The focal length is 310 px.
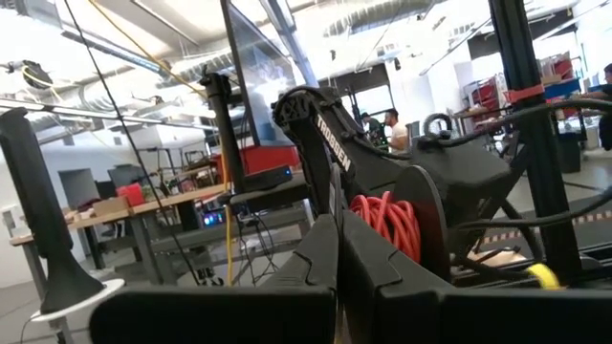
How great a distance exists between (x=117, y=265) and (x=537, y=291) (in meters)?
3.677

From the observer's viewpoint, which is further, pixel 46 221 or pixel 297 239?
pixel 297 239

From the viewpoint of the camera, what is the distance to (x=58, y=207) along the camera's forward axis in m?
1.519

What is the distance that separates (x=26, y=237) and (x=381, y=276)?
311.4cm

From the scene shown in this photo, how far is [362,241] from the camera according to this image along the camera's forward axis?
0.262 feet

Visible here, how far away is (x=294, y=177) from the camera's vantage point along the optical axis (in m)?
0.993

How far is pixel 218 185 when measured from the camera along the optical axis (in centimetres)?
216.1

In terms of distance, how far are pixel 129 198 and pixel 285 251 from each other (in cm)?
122.7

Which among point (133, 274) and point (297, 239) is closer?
point (297, 239)

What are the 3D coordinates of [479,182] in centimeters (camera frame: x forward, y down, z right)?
(23.3, 0.5, 12.9)

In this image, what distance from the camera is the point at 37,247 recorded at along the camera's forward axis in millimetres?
1476

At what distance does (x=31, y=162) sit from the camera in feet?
4.756

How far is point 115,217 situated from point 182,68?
276.3cm

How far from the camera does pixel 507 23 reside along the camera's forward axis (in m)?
0.468

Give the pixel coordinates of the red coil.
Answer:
(368,215)

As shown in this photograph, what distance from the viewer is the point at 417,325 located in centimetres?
4.5

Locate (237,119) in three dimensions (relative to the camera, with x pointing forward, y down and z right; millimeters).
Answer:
(1033, -184, -237)

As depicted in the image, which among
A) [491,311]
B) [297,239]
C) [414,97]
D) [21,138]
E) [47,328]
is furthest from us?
[414,97]
